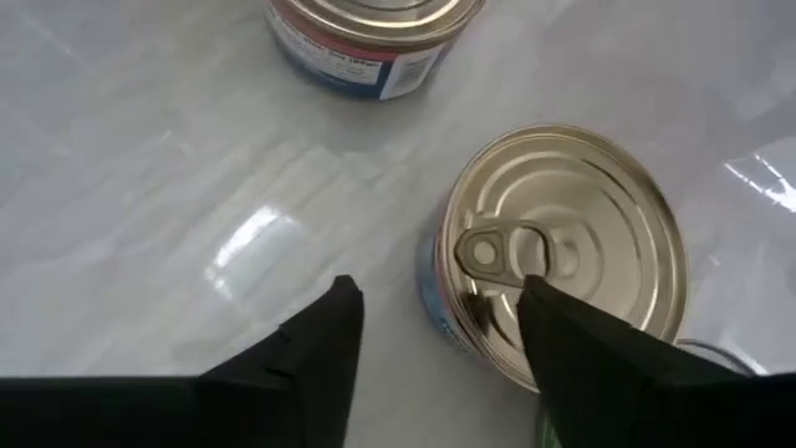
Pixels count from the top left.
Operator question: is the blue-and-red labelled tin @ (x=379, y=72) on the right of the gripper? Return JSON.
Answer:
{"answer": false}
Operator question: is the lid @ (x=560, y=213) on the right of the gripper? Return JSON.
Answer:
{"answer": true}
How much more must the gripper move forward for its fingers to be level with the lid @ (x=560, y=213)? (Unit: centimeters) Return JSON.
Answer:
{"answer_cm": 2.1}
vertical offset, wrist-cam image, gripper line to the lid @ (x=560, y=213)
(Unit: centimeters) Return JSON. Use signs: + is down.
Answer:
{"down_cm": -1.8}
